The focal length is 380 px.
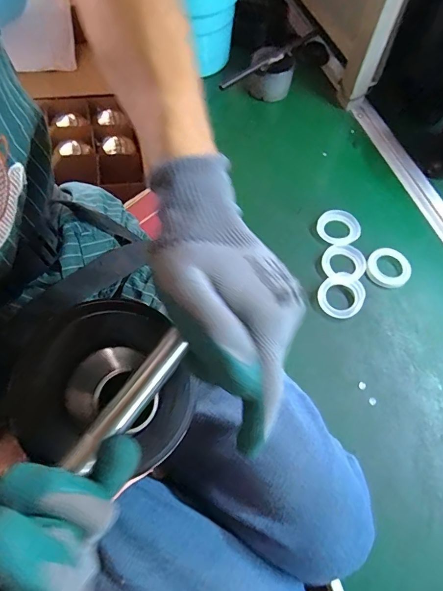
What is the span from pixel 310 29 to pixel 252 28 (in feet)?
0.394

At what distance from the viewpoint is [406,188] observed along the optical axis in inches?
24.22

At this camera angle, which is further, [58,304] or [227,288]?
[58,304]

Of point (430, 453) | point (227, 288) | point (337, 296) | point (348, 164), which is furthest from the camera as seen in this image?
point (348, 164)

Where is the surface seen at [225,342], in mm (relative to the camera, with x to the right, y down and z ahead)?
(2, 21, 173)

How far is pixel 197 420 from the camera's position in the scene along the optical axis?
32.7 cm

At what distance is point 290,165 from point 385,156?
0.515ft

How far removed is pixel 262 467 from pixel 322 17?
0.828m

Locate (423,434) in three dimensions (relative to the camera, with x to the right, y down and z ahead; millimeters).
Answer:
(231, 159, 433)

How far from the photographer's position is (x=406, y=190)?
2.009 ft

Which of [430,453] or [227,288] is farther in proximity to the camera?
[430,453]

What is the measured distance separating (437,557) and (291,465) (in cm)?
24.0

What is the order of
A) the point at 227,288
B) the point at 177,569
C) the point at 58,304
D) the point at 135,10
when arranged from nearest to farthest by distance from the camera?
1. the point at 227,288
2. the point at 135,10
3. the point at 177,569
4. the point at 58,304

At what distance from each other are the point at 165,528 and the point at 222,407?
9.8cm

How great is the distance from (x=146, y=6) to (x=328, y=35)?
643 millimetres

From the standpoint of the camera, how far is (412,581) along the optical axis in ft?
1.295

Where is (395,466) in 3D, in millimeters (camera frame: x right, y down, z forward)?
(194, 191, 424)

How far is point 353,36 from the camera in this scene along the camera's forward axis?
0.669 metres

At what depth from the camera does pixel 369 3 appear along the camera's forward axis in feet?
2.000

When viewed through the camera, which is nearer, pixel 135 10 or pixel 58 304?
pixel 135 10

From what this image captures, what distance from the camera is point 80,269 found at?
37.1 centimetres

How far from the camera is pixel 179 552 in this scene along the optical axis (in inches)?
10.73

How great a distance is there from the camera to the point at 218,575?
0.265 m
